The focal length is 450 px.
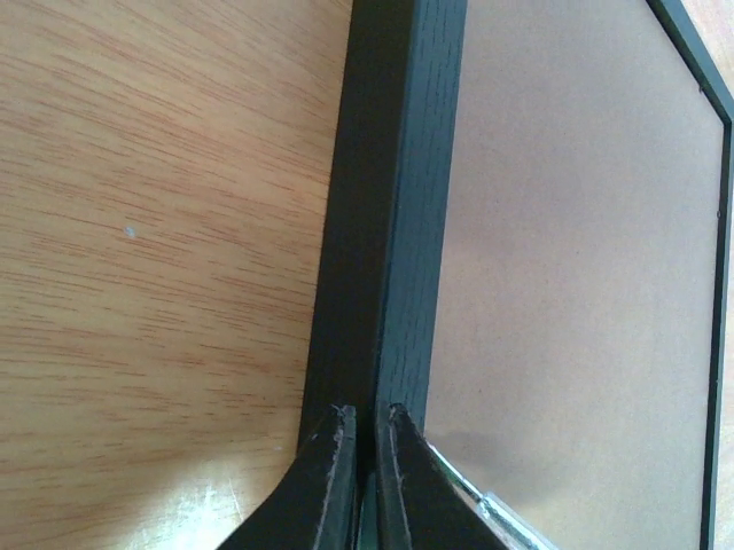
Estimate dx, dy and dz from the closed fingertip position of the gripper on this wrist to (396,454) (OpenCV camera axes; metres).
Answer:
(0.005, -0.005, -0.025)

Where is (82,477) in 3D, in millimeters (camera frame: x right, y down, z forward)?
(-52, 38, 82)

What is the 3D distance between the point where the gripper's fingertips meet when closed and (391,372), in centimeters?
1.3

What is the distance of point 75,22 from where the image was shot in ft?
0.261

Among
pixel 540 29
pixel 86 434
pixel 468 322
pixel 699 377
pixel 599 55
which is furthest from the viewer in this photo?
pixel 699 377

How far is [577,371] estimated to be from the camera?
18.1 cm

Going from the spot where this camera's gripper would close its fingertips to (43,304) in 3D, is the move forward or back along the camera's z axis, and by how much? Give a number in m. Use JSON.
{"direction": "back", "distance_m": 0.018}

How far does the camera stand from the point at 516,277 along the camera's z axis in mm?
154

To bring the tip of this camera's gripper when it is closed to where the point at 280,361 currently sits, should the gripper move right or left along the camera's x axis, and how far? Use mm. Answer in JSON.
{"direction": "left", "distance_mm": 21}

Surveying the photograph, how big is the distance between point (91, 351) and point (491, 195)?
0.118 m

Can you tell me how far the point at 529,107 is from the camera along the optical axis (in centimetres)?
15.7

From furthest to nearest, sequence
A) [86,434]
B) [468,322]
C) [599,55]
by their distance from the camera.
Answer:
[599,55]
[468,322]
[86,434]

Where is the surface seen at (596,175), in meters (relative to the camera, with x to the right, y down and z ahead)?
(0.098, -0.040, 0.186)

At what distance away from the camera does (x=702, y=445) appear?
0.292 metres

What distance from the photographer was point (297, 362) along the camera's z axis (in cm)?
11.2

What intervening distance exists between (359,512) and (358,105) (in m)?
0.091

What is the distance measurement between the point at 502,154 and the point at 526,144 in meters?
0.015

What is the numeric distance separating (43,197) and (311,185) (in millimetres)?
57

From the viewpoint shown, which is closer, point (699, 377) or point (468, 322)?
point (468, 322)

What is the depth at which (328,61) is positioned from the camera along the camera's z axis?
0.381ft

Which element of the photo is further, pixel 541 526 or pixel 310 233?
pixel 541 526

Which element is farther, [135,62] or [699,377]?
[699,377]

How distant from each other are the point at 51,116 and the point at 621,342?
225 mm

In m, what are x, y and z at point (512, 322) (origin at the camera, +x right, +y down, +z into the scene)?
(0.050, 0.017, 0.152)

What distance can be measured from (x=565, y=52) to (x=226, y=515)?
0.188 metres

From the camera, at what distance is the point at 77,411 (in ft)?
0.265

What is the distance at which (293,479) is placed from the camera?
0.063m
